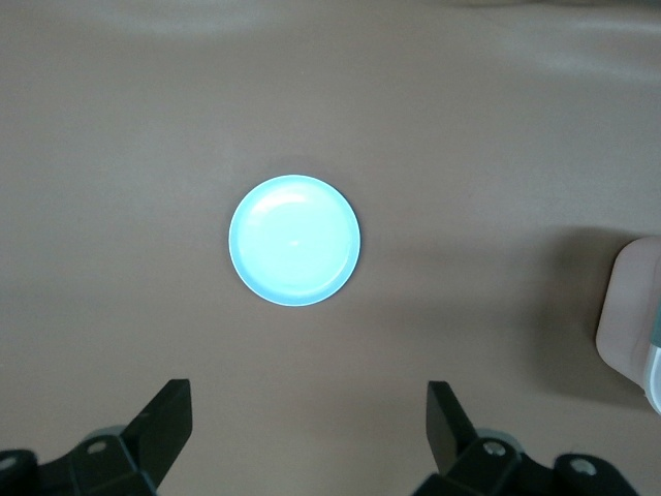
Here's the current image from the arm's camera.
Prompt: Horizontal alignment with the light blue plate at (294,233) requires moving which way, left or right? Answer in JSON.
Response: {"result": "left"}

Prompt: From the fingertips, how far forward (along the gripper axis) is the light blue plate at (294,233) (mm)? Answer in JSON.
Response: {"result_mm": 418}

